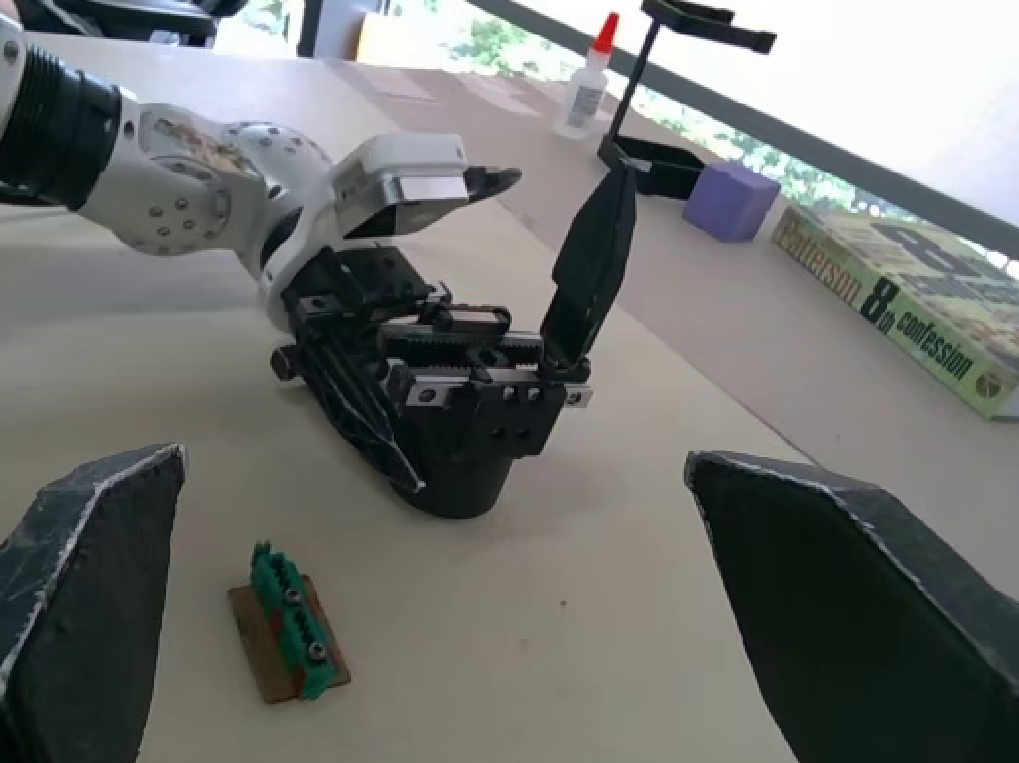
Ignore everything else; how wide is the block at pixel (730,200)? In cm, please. 6
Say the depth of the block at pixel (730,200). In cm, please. 62
